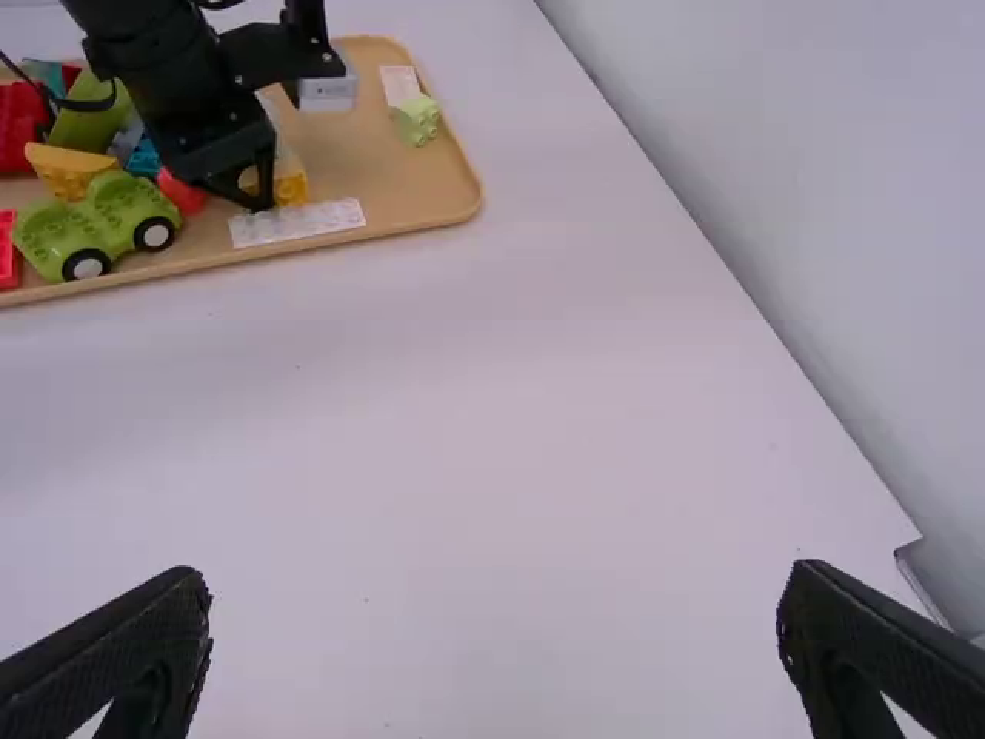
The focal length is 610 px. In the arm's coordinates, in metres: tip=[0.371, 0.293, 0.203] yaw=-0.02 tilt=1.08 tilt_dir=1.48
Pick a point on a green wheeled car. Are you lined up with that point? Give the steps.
Green wheeled car: at (100, 227)
Where the gripper would land, going straight down: (432, 735)
Gap right in the image: about -0.241 m
Gap up in the image: about 0.284 m
Image right, in the arm's axes = (cos(yaw), sin(yaw)) = (cos(-0.02), sin(-0.02)) = (1.000, -0.020)
Image up, in the arm's axes = (-sin(yaw), cos(yaw)) = (0.020, 1.000)
Move = gap right * image right + gap up * image up = -0.241 * (1.000, -0.020) + 0.284 * (0.020, 1.000) = (-0.235, 0.289) m
New position = tip + move = (0.371, 0.293) + (-0.235, 0.289) = (0.136, 0.582) m
Distance to move = sqrt((-0.235)^2 + 0.289^2) = 0.372 m
Lined up (within 0.02 m)? 0.372 >= 0.02, so no
